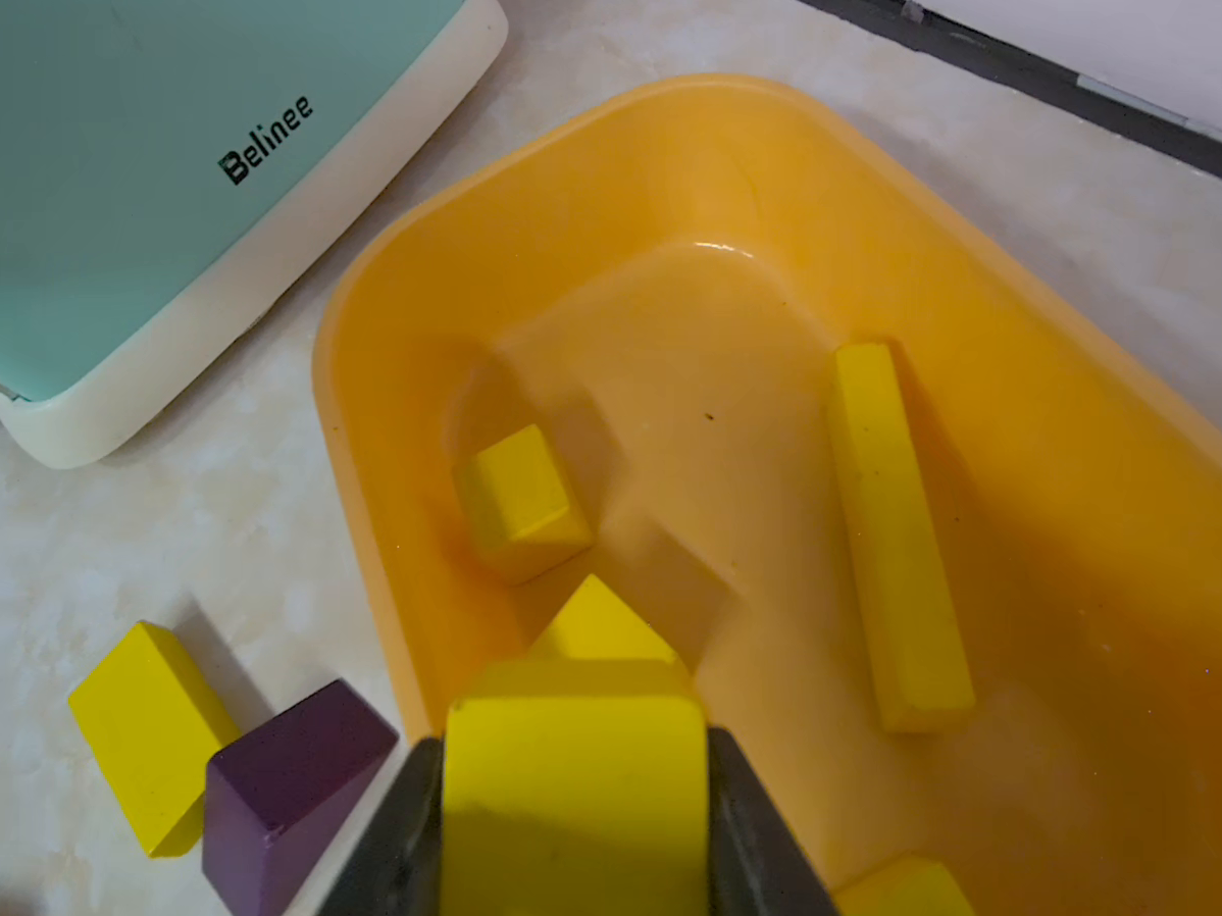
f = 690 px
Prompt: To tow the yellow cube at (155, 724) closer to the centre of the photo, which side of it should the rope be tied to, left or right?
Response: right

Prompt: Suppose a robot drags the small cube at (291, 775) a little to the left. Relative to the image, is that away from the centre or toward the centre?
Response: away from the centre

